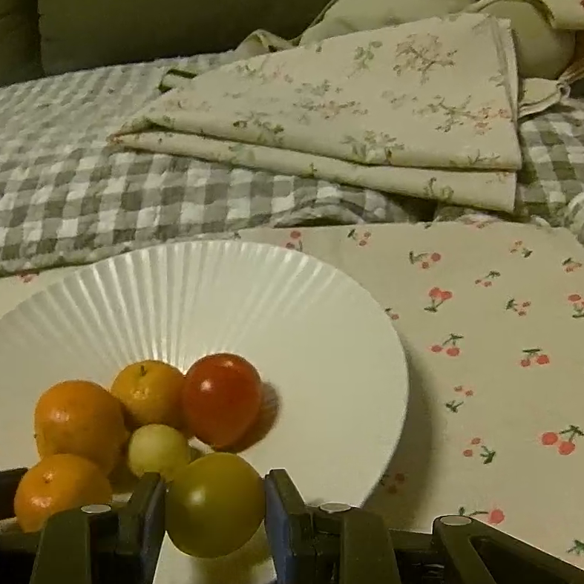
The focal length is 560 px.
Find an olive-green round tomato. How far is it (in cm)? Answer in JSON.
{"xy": [217, 496], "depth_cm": 13.0}
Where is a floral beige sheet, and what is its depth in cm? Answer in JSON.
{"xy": [411, 107], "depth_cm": 38.3}
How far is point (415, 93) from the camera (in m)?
0.392
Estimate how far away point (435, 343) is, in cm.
25.1
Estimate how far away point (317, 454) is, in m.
0.201
